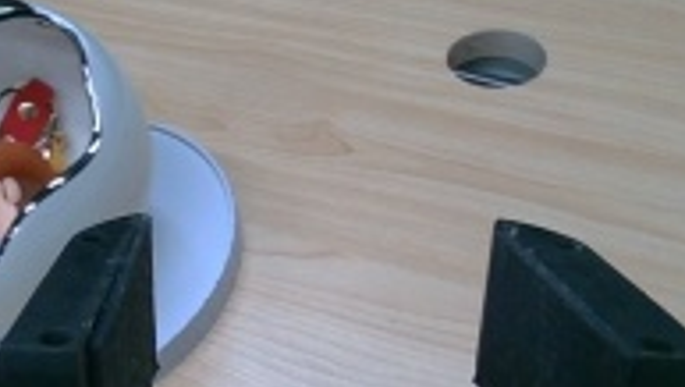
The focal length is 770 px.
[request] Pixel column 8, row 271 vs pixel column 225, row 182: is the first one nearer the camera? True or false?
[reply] True
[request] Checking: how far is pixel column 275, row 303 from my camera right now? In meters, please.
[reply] 0.311 m
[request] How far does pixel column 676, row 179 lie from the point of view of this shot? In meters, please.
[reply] 0.346 m
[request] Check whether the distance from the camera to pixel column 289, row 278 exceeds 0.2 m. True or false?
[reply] True
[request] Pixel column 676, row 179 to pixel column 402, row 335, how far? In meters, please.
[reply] 0.141 m
